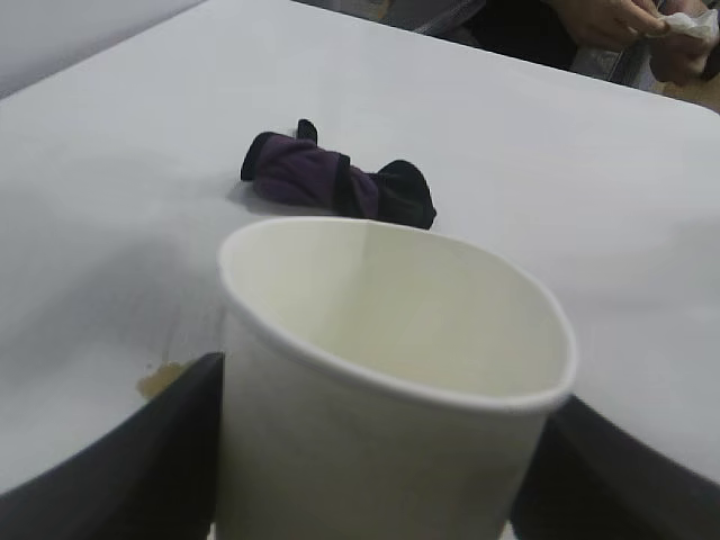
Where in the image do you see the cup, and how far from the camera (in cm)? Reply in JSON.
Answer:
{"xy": [383, 428], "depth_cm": 7.3}

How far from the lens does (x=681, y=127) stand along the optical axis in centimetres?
52.6

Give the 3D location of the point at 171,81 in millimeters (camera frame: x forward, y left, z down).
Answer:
(418, 140, -124)

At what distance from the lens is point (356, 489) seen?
7.8cm

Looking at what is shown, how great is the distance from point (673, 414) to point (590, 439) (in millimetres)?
197

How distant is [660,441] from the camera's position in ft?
0.78

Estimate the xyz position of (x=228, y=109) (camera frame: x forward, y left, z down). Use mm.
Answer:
(397, 94, -99)

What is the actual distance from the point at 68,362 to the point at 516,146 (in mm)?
325

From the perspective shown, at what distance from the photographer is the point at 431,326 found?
0.417 ft

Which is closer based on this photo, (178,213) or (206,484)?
(206,484)

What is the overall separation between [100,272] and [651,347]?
0.846 ft

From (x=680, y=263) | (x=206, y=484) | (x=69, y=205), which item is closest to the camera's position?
(x=206, y=484)

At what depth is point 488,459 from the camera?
0.08m

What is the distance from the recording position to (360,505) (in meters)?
0.08

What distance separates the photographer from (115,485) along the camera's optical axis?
0.07 metres

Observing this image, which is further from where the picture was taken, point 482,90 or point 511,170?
point 482,90

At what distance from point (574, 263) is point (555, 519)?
0.25 meters

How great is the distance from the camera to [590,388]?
25.3cm
